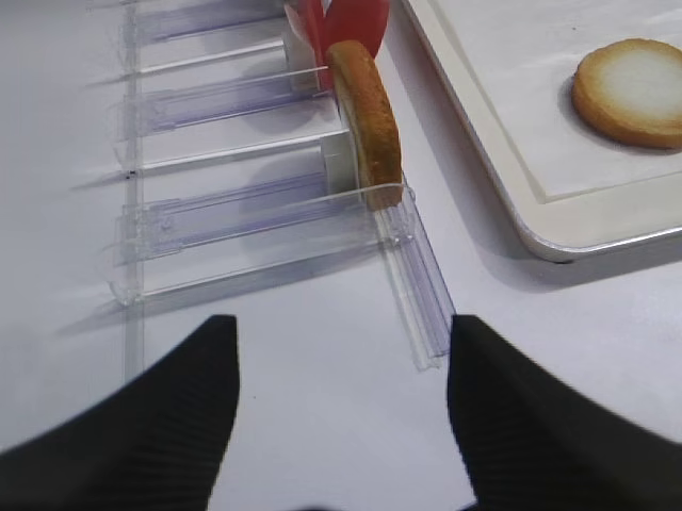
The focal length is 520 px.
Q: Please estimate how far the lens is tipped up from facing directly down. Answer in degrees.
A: 31
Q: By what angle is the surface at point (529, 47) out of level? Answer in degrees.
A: 1
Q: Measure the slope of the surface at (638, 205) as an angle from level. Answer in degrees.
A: 1
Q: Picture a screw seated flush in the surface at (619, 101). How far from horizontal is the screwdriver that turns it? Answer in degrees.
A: 89
